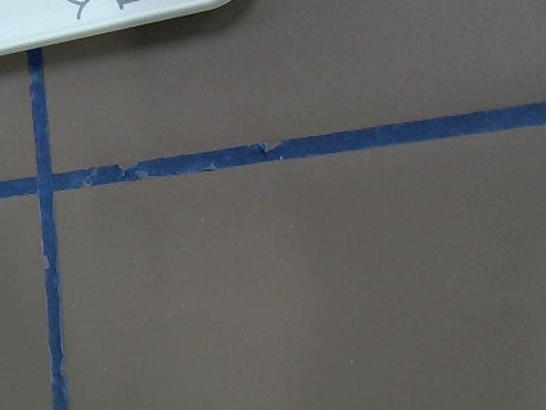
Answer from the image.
[request] Find the distance between the point at <491, 239> and the camera. (Unit: cm)
[reply] ~27.2 cm.
[request] The point at <434, 231> is how far from the camera in cm?
[reply] ~27.8 cm.
[request] How far from the camera would you say the point at <315, 383> is in cm?
[reply] ~28.9 cm.
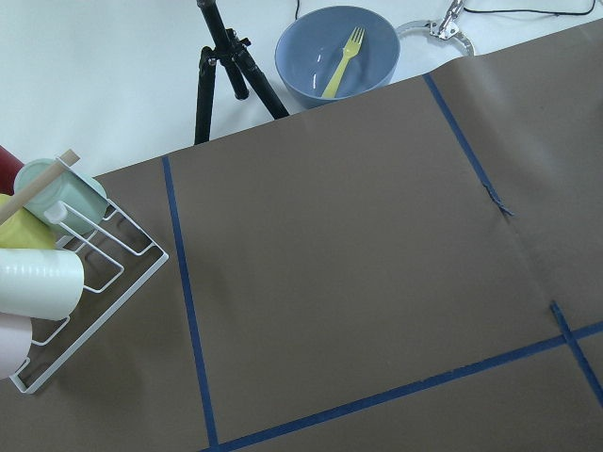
[request] Find the distance between the point at <39, 112> and the camera. (Unit: cm)
[reply] ~83.4 cm.
[request] The point at <322, 118> is how far from the camera in cm?
[reply] ~62.5 cm.
[request] How far from the camera would you say the point at <373, 422> is in cm?
[reply] ~46.1 cm.
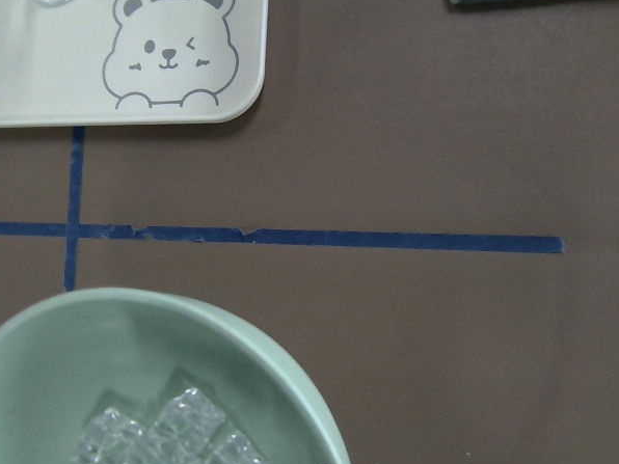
[request] Find the distance between the point at <571, 212> and the camera. (Unit: cm)
[reply] ~27.9 cm.
[request] The point at <562, 161> is how far from the camera in cm?
[reply] ~28.2 cm.
[request] How far from the camera would you say the point at <271, 297> is in cm?
[reply] ~31.4 cm.
